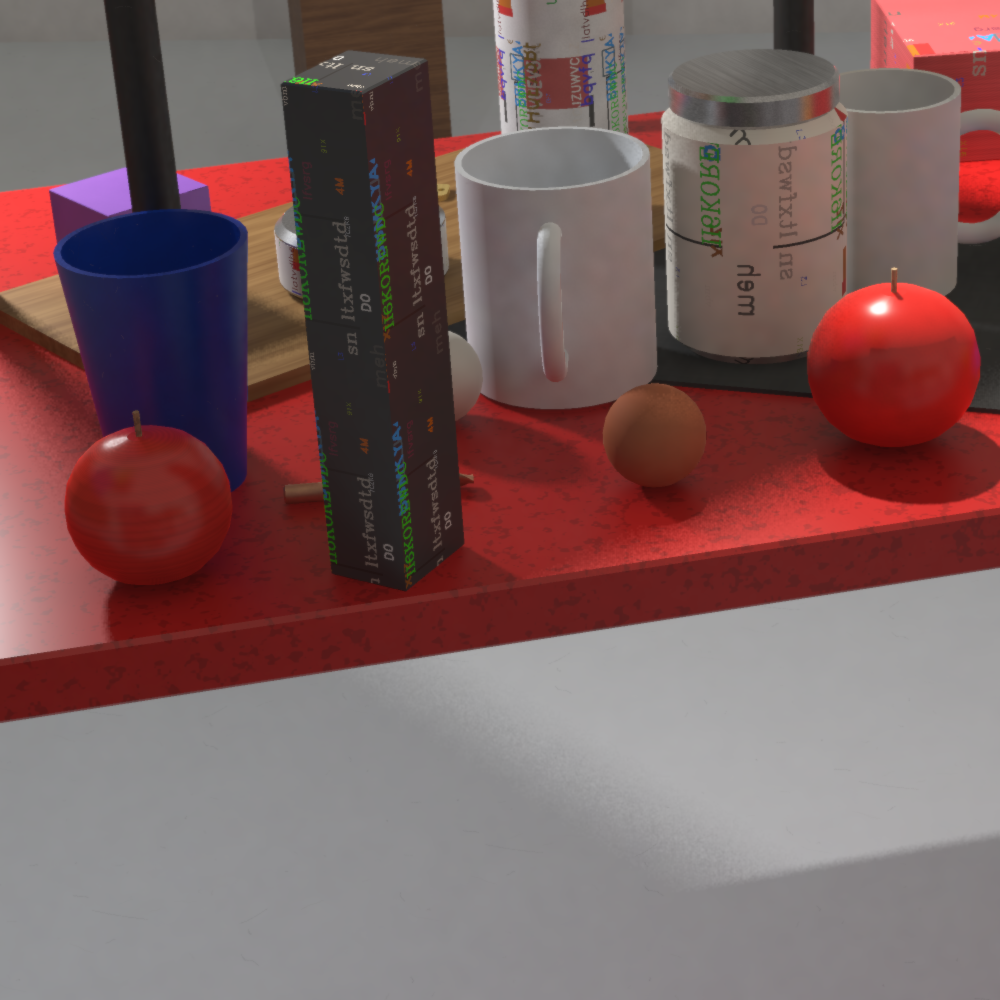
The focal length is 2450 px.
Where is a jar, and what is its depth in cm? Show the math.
Pixel: (754, 202)
Edge pixels: (754, 49), (754, 363)
Size in pixels = 363 - 49 = 314 px
Real size: about 14.4 cm
Distance = focal length * real size / size in pixels = 2450 * 14.4 / 314 = 112.4 cm
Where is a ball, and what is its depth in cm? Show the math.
Pixel: (654, 435)
Edge pixels: (603, 435), (705, 435)
Size in pixels = 705 - 603 = 102 px
Real size: about 4.2 cm
Distance = focal length * real size / size in pixels = 2450 * 4.2 / 102 = 100.9 cm
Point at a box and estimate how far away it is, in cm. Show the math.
Pixel: (375, 313)
Edge pixels: (352, 51), (393, 588)
Size in pixels = sqrt((393 - 352)^2 + (588 - 51)^2) = 539 px
Real size: about 20.6 cm
Distance = focal length * real size / size in pixels = 2450 * 20.6 / 539 = 93.6 cm
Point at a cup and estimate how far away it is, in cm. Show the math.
Pixel: (164, 323)
Edge pixels: (79, 350), (246, 350)
Size in pixels = 246 - 79 = 167 px
Real size: about 6.8 cm
Distance = focal length * real size / size in pixels = 2450 * 6.8 / 167 = 99.8 cm
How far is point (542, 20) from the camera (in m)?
1.20
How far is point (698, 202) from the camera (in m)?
1.09
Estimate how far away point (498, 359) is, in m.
1.09
